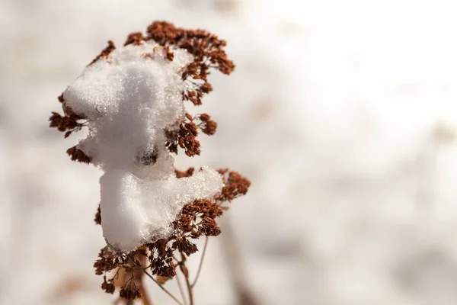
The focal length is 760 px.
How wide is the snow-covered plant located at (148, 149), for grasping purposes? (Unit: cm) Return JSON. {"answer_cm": 6.2}
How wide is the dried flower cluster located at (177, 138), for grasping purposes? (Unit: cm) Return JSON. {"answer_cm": 6.4}
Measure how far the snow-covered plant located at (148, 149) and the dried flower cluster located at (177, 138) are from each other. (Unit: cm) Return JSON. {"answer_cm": 1.1}
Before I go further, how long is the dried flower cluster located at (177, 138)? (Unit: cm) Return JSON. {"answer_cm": 9.3}
